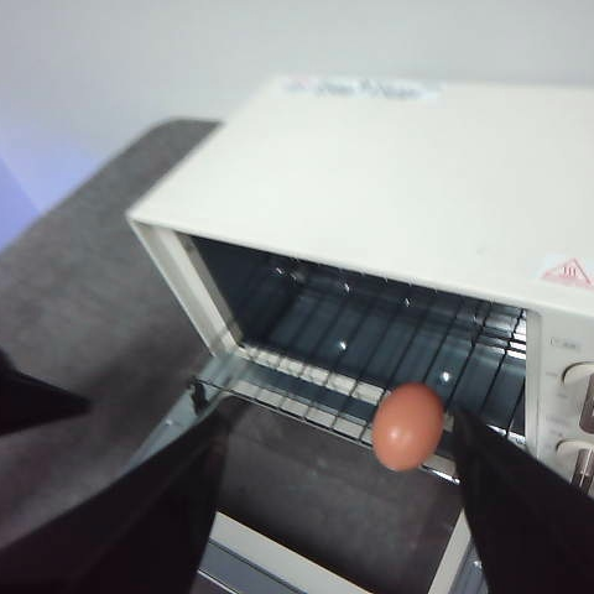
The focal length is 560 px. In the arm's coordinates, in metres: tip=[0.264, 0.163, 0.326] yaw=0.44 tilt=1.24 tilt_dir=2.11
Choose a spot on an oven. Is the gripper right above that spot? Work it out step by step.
Oven: pixel (464, 186)
Where the gripper would land: below the picture
Gap right in the picture: about 0.056 m
Gap up in the picture: about 0.232 m
Picture right, in the arm's axes = (cos(yaw), sin(yaw)) = (cos(0.44), sin(0.44)) = (0.905, 0.426)
Picture up, in the arm's axes = (-sin(yaw), cos(yaw)) = (-0.426, 0.905)
Move = gap right * picture right + gap up * picture up = 0.056 * (0.905, 0.426) + 0.232 * (-0.426, 0.905) = (-0.048, 0.234) m
New position = tip + move = (0.264, 0.163) + (-0.048, 0.234) = (0.216, 0.397) m
Distance to move = sqrt((-0.048)^2 + 0.234^2) = 0.239 m
Lined up (within 0.02 m)? 0.239 >= 0.02, so no
